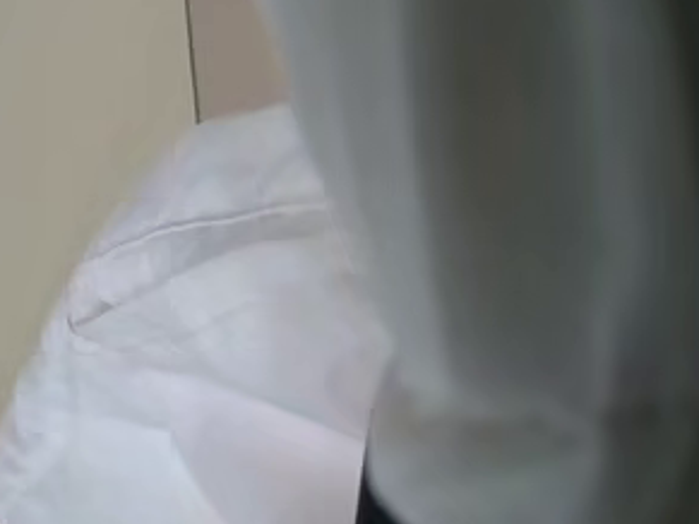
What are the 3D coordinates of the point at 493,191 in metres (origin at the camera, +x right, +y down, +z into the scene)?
(0.011, -0.005, 0.071)

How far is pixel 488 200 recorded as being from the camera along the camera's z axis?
7.1 cm

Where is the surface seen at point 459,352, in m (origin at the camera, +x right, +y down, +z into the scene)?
(0.008, 0.006, 0.069)

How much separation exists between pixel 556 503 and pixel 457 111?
0.031 meters

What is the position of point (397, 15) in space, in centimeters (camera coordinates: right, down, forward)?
(0.4, -2.0, 7.7)

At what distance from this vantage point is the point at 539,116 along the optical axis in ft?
0.228

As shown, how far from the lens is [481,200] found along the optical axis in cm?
7.2

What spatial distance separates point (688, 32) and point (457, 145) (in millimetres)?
19

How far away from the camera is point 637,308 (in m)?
0.065

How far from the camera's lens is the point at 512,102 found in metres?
0.071

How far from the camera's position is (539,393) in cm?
6.4

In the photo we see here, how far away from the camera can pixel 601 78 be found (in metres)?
0.068

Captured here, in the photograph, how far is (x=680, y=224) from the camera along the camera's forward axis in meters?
0.066

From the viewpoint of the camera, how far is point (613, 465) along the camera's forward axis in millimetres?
56
